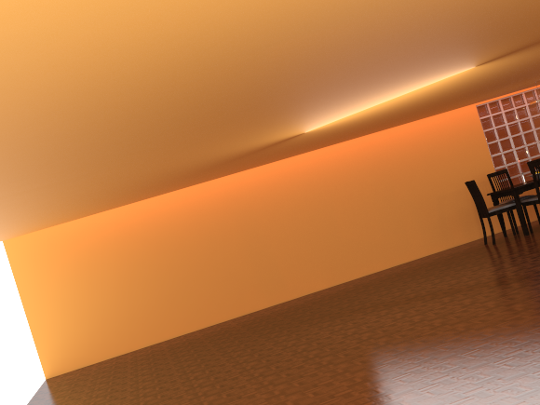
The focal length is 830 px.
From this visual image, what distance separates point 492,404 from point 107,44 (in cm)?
214

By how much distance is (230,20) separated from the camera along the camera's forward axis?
9.40ft

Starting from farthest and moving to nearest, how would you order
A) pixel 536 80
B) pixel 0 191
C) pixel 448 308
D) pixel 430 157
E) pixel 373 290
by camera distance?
pixel 430 157 → pixel 536 80 → pixel 373 290 → pixel 448 308 → pixel 0 191

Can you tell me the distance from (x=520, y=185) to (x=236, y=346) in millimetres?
4117

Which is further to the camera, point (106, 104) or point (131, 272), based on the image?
point (131, 272)

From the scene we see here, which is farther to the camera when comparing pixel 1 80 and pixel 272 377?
pixel 272 377

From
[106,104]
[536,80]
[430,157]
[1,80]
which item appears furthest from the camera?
[430,157]

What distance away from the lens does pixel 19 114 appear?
3.33m

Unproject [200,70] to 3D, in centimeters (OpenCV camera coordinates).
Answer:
(-29, -56, 353)

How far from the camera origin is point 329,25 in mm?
3424

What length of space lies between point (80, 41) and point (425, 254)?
28.6 feet

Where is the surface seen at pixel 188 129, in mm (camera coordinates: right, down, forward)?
(-507, -451, 5179)

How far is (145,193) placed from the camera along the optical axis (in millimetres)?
8947

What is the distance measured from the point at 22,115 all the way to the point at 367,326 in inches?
152

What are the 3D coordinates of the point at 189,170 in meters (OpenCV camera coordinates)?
(-0.77, -0.30, 7.91)

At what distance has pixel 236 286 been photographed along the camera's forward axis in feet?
34.0

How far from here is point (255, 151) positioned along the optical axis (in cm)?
797

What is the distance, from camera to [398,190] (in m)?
10.8

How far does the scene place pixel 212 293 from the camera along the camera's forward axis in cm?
1030

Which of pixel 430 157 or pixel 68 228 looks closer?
pixel 68 228

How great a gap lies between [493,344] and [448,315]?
1.38 m

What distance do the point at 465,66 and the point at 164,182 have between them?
3410 millimetres

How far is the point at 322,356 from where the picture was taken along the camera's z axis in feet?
19.1
